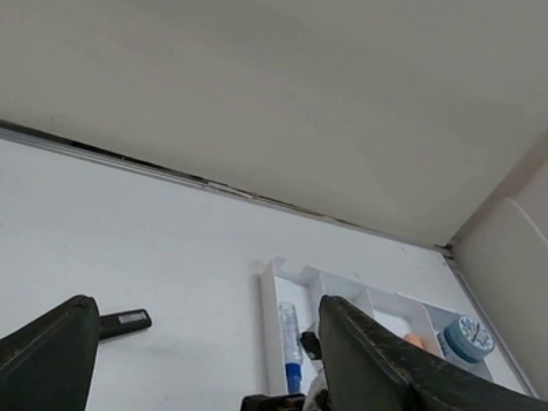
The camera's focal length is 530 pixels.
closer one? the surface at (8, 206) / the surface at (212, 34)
The surface at (8, 206)
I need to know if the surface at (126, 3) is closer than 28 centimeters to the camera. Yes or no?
No
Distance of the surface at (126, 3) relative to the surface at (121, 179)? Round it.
About 23 centimeters
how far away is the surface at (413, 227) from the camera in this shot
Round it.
About 105 centimeters
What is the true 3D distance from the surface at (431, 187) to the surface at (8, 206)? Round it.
About 72 centimeters
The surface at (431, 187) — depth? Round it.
About 99 centimeters
